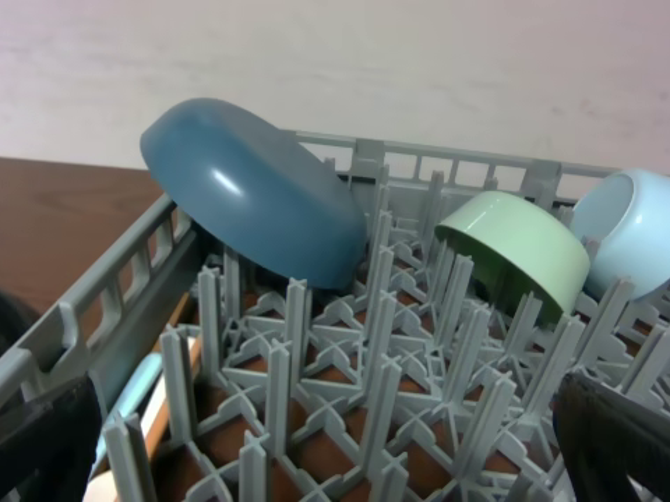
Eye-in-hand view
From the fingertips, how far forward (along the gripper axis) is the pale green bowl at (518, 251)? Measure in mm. 197 mm
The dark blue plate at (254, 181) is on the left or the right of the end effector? left
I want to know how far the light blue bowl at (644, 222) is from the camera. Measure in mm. 339 mm
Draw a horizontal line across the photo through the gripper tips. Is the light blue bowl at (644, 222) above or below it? above
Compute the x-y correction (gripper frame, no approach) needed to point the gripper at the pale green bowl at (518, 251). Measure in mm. right: 125 mm; down: 53 mm
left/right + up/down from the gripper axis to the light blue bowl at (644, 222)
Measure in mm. right: 239 mm; down: 51 mm
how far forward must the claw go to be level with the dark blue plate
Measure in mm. 203 mm
